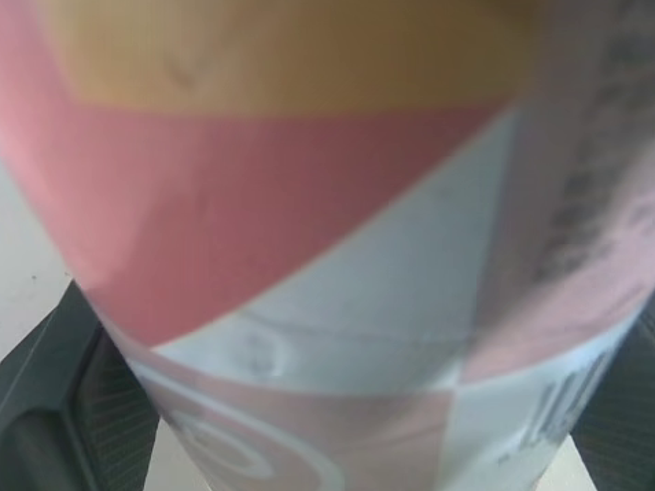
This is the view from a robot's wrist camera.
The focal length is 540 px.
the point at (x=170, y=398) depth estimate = 61mm.
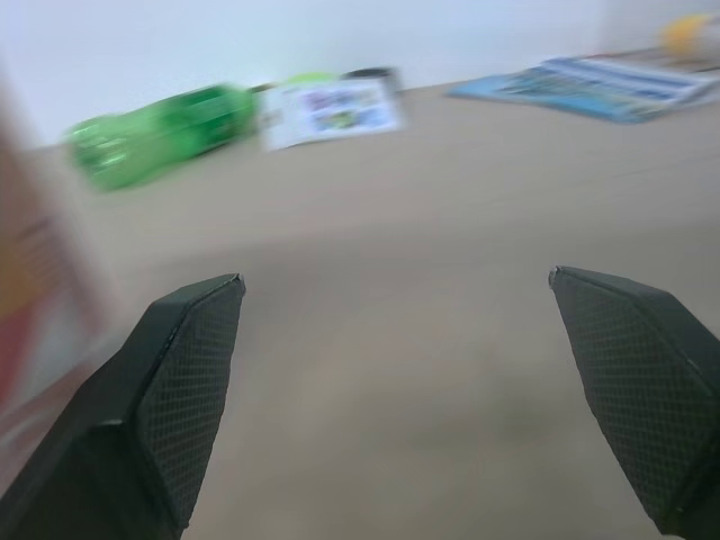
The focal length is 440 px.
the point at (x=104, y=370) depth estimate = 62mm.
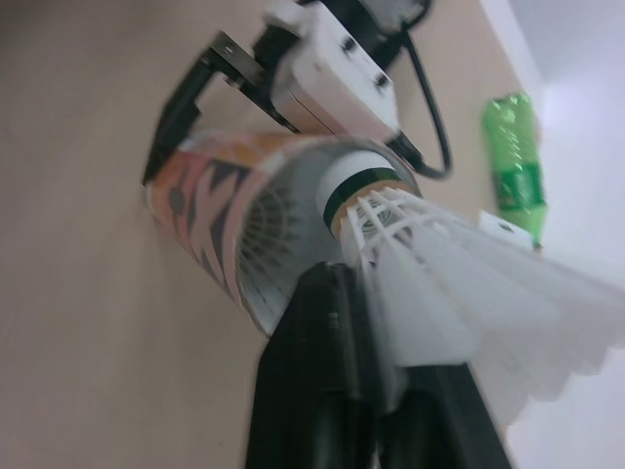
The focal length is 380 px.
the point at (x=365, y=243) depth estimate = 85mm.
